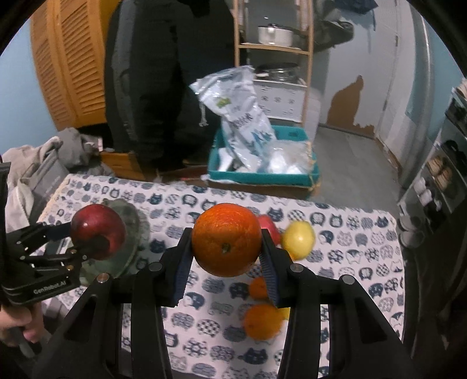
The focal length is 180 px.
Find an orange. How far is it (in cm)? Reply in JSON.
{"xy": [227, 239], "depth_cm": 8.9}
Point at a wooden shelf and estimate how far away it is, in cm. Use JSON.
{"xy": [274, 48], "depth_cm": 52.0}
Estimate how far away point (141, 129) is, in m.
0.572
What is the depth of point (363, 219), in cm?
35.6
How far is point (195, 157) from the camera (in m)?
0.933
